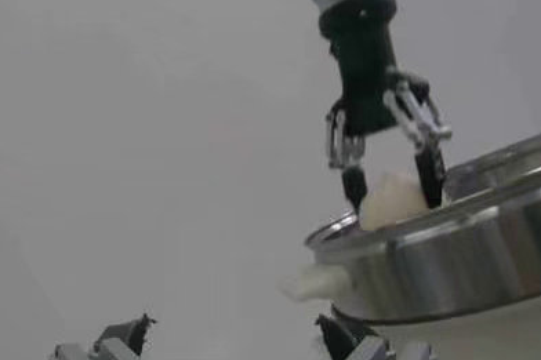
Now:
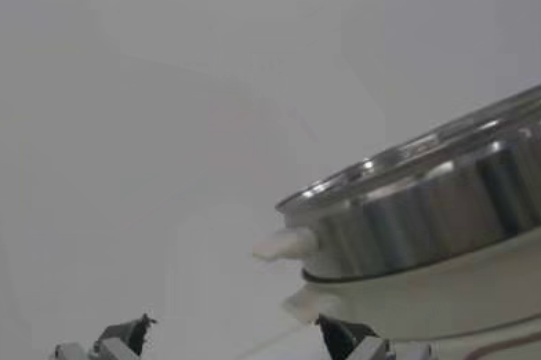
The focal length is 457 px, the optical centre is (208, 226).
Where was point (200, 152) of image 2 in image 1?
[224, 179]
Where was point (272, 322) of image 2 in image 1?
[294, 353]
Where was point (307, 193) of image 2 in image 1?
[335, 226]
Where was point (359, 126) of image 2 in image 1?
[384, 154]
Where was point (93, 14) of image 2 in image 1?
[120, 42]
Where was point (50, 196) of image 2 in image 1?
[73, 222]
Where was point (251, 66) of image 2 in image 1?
[276, 94]
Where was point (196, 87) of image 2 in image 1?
[221, 115]
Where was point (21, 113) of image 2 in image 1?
[47, 139]
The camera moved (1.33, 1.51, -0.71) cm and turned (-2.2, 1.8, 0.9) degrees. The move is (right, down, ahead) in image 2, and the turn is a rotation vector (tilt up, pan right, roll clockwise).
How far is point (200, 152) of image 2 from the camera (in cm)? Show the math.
Match in image 1: (224, 179)
Lens distortion: small
Corrected for the turn = (224, 179) rotated by (2.2, -1.8, -0.9) degrees = (209, 161)
Shift in x = 209 - 200 = 9 px, too small to triangulate
Depth ≈ 70.4 cm
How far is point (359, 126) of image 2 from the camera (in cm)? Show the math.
Match in image 1: (384, 154)
Lens distortion: small
Corrected for the turn = (384, 154) rotated by (2.2, -1.8, -0.9) degrees = (368, 134)
Shift in x = 368 - 359 = 9 px, too small to triangulate
Depth ≈ 79.0 cm
